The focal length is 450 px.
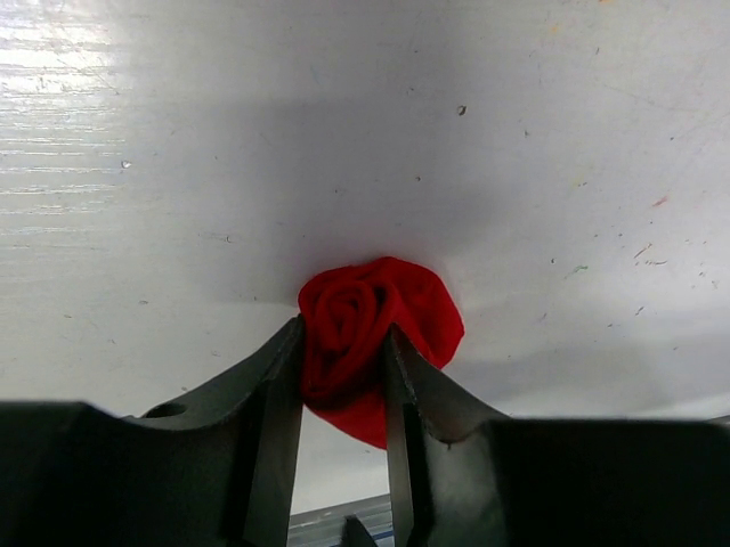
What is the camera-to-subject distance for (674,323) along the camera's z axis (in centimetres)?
25.2

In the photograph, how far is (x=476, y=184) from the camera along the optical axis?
14.3cm

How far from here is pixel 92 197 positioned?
0.11m

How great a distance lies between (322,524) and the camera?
323 millimetres

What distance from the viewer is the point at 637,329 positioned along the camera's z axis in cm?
24.5

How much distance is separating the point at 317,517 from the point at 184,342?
21.8 centimetres

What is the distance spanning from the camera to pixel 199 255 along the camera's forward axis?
0.438ft

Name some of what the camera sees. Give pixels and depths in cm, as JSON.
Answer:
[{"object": "red sock", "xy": [376, 325], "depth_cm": 14.0}]

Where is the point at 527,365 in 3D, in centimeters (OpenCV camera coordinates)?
(8.9, 4.8, 24.0)

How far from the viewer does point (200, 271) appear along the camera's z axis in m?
0.14

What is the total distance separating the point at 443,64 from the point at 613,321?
0.591ft

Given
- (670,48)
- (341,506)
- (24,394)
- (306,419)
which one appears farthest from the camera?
(341,506)

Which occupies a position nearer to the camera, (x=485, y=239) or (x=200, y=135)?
(x=200, y=135)

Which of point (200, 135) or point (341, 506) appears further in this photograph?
point (341, 506)

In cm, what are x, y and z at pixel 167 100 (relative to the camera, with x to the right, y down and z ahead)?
(-4.5, -4.0, 10.1)

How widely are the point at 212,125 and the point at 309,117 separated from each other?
0.02m

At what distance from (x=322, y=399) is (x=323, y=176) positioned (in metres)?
0.07

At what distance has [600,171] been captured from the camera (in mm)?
153
